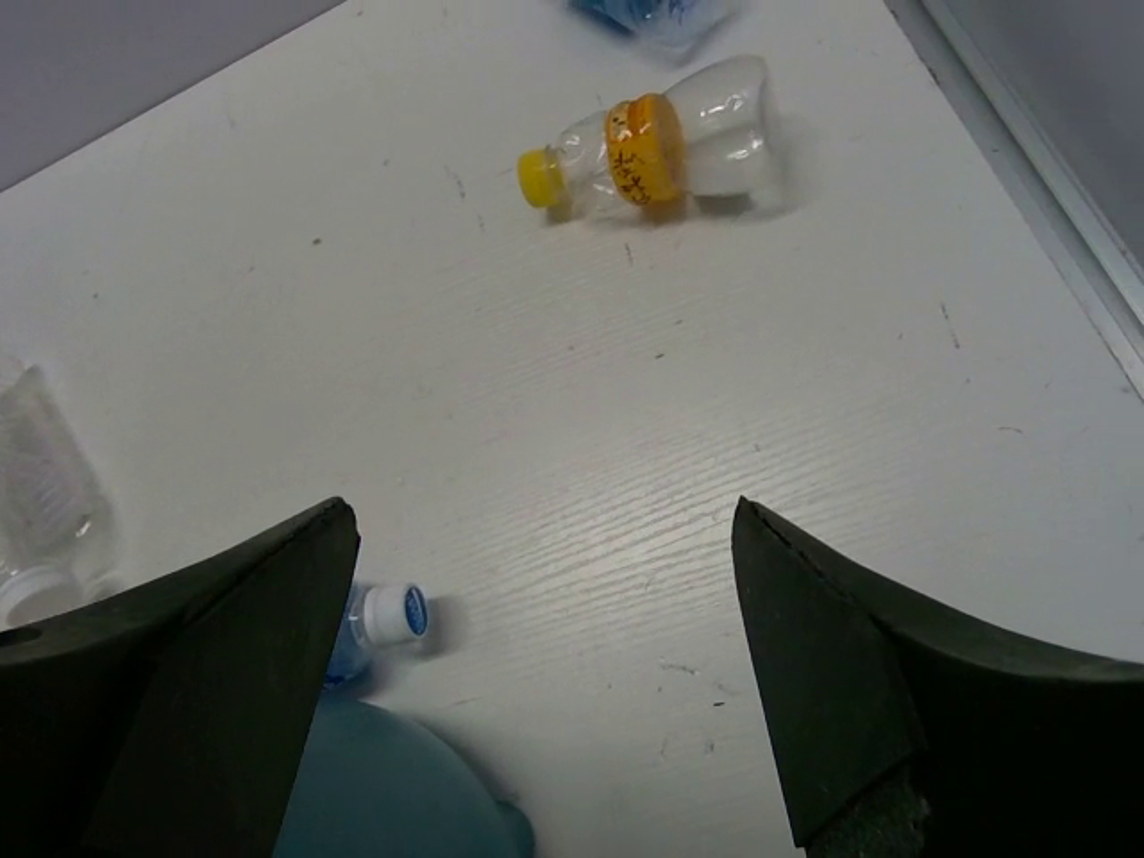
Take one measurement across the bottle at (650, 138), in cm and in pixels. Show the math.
Physical size ~ 14.0 cm
Endpoints: (524, 154), (776, 123)
Size in the image = sqrt((776 - 524)**2 + (154 - 123)**2) = 254 px
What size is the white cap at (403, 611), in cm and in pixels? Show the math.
Physical size ~ 3.1 cm
Endpoints: (365, 618), (427, 608)
Size in the image = sqrt((427 - 365)**2 + (618 - 608)**2) = 63 px
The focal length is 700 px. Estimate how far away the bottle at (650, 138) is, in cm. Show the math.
Distance from the camera = focal length * physical size / size in the image = 700 * 14.0 / 254 = 38.6 cm
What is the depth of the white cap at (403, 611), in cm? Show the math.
Distance from the camera = focal length * physical size / size in the image = 700 * 3.1 / 63 = 34.4 cm
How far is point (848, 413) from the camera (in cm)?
34.0
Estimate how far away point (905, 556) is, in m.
0.31
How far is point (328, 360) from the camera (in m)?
0.45
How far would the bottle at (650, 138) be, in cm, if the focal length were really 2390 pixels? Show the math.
Distance from the camera = focal length * physical size / size in the image = 2390 * 14.0 / 254 = 131.7 cm
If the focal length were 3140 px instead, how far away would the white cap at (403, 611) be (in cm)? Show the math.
Distance from the camera = focal length * physical size / size in the image = 3140 * 3.1 / 63 = 154.5 cm
